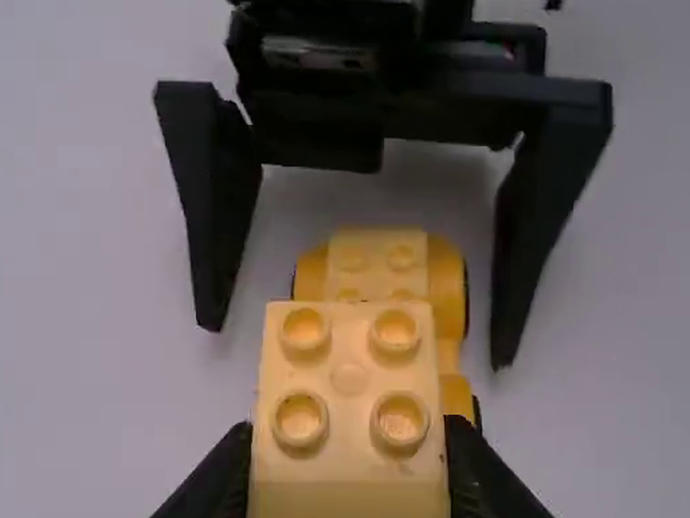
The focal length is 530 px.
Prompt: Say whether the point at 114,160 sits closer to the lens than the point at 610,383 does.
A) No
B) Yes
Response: A)

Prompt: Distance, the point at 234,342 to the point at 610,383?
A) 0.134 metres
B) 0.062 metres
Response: A)

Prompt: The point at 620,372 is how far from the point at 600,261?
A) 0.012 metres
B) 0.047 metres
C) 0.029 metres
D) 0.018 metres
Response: B)

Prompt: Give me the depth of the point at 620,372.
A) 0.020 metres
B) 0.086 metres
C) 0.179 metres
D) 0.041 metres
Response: C)

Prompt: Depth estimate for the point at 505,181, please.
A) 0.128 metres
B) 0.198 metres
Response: B)

